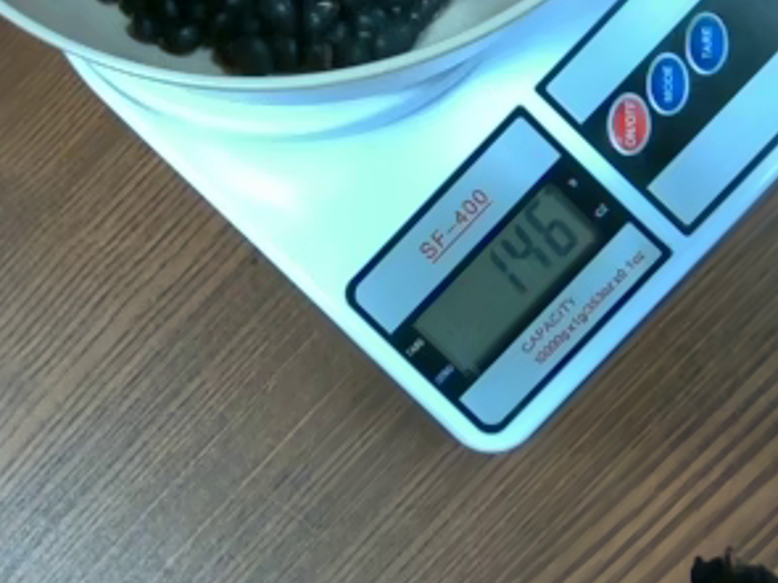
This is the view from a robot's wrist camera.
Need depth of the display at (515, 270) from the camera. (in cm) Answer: It's about 22.3cm away.
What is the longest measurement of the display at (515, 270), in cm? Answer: 5.1cm or so.
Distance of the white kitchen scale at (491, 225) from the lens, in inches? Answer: Its depth is about 8.8in.
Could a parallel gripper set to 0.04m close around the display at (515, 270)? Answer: Yes.
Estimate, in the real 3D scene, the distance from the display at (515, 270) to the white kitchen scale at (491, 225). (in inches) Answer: It's about 0.5in.
